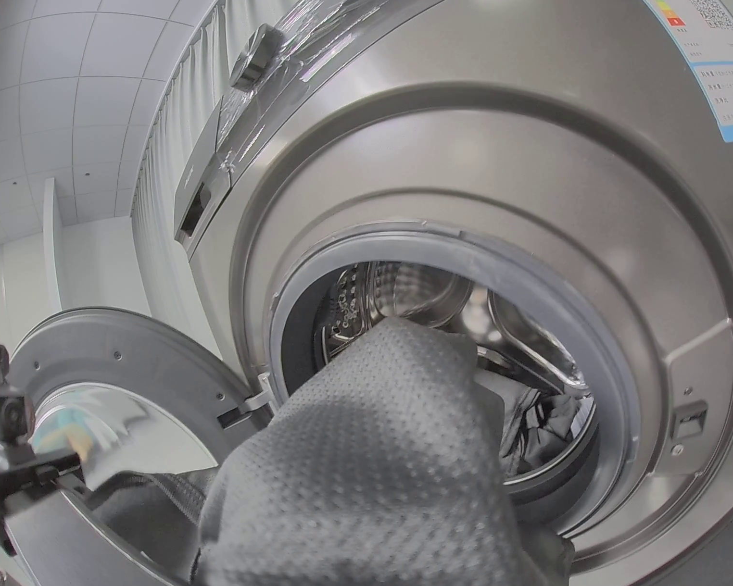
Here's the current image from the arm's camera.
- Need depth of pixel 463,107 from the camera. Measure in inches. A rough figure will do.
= 4
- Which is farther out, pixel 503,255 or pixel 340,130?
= pixel 340,130
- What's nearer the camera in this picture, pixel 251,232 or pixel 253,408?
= pixel 251,232
